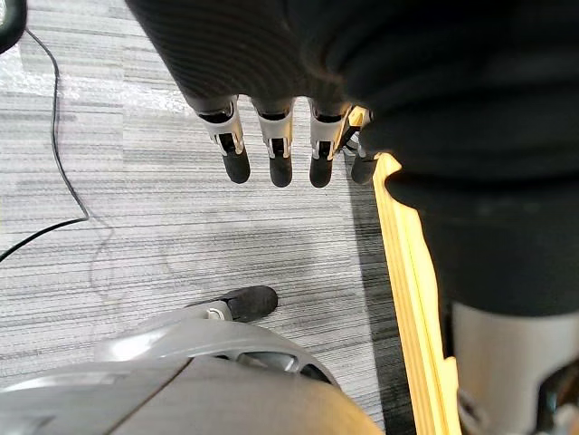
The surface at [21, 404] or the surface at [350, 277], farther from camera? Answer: The surface at [350, 277] is the farther one.
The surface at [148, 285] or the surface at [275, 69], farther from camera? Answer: The surface at [148, 285] is the farther one.
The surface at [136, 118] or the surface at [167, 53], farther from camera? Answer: The surface at [136, 118] is the farther one.
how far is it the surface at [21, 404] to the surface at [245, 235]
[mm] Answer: 472 millimeters or so.
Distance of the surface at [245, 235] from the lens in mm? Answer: About 565 millimeters.
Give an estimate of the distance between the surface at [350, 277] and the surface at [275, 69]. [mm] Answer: Close to 569 millimeters.
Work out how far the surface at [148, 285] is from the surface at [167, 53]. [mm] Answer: ~516 millimeters
